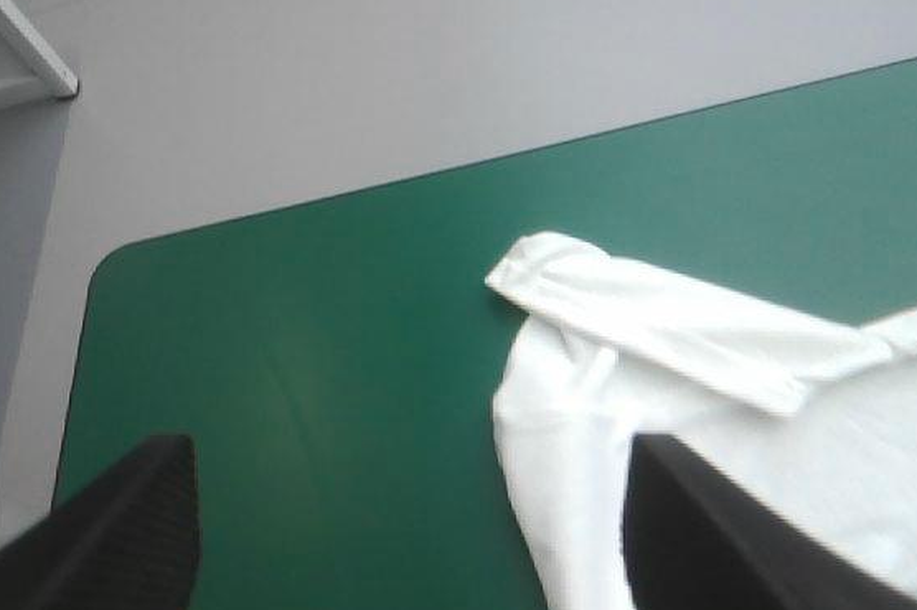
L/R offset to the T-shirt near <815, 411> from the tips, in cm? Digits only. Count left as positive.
-20.7
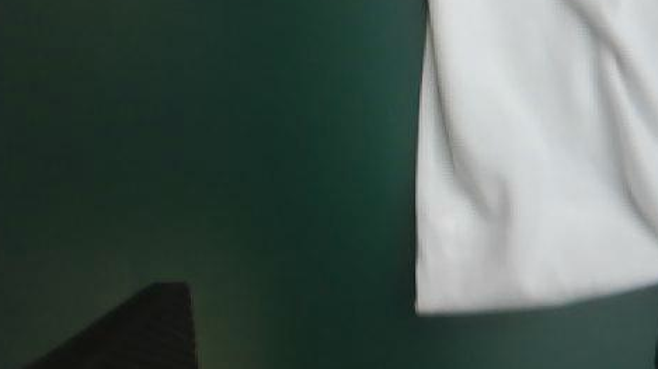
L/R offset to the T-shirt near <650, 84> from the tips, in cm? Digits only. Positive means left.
-11.0
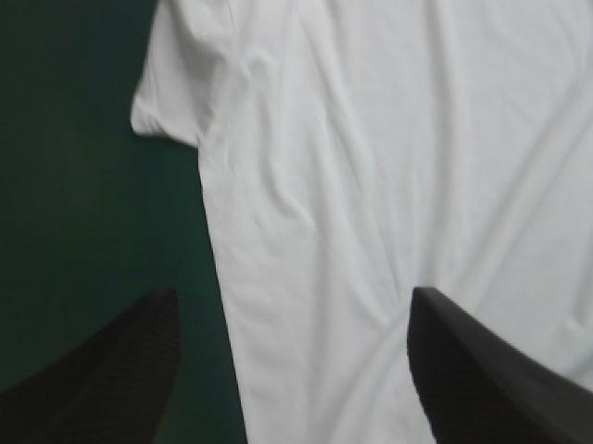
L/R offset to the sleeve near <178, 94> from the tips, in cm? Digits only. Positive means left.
+9.4
